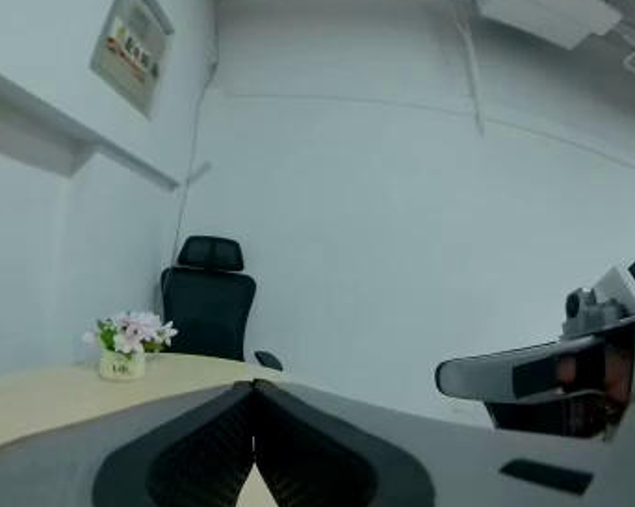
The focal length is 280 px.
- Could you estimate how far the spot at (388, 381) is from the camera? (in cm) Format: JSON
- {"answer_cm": 150.3}
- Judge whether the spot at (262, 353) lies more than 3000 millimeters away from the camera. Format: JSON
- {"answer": false}
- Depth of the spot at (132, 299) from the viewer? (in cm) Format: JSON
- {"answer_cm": 114.6}
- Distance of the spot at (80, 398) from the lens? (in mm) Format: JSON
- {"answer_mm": 428}
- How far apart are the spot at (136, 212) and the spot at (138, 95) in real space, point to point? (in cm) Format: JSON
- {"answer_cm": 54.7}
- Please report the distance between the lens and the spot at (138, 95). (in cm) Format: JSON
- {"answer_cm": 96.1}
